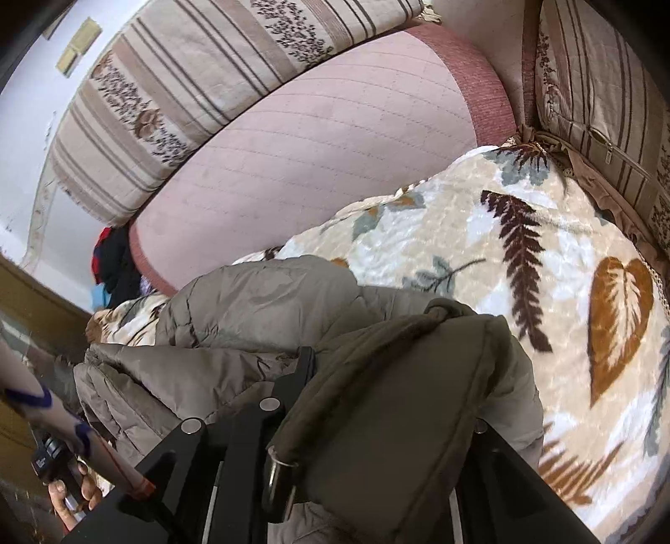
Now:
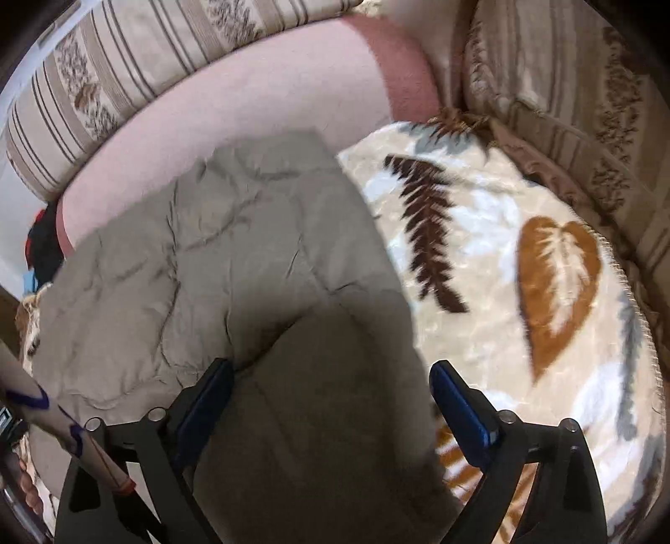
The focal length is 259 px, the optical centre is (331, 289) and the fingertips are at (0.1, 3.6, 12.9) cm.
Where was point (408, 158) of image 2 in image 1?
[502, 195]
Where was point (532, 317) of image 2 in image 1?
[596, 354]
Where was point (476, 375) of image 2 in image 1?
[553, 401]
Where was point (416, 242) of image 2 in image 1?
[515, 287]
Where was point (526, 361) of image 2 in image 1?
[588, 389]
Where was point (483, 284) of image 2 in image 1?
[563, 326]
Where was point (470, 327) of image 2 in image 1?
[552, 363]
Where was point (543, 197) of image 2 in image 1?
[612, 235]
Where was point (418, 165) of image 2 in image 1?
[512, 204]
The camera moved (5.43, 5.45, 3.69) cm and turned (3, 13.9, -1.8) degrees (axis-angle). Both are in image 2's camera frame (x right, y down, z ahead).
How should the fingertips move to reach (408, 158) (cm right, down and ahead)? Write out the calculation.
Same point in image 1: (502, 195)
Lens distortion: large, but it mostly cancels out here
Corrected for the turn = (502, 195) rotated by (-3, -13.9, 1.8) degrees = (423, 224)
Disparity in y = 224 - 158 = 66 px
Pixels from centre = 224 - 289 = -65 px
Depth = (focal length × move down - pixels from centre × move ahead) / disparity = (259 × 5.45 - (-65) × 3.69) / 66 = (1411.55 - (-239.85)) / 66 = 1651.4 / 66 = 25.0 cm
Right of the camera ≈ 8.5 cm
Down from the camera ≈ -14.4 cm
Offset = (right, down, depth) - fingertips = (8.5, -14.4, 25.0) - (0.1, 3.6, 12.9) = (8.4, -18.0, 12.1) cm
Would the fingertips close on that exact spot? no
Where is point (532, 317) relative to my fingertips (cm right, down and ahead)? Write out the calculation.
Same point in image 1: (596, 354)
Lens distortion: too large to triangulate
Depth ≈ 14.8 cm
Right of the camera ≈ 15.0 cm
Down from the camera ≈ 2.1 cm
Offset = (right, down, depth) - fingertips = (15.0, 2.1, 14.8) - (0.1, 3.6, 12.9) = (14.9, -1.5, 1.9) cm
Would the fingertips close on that exact spot? no
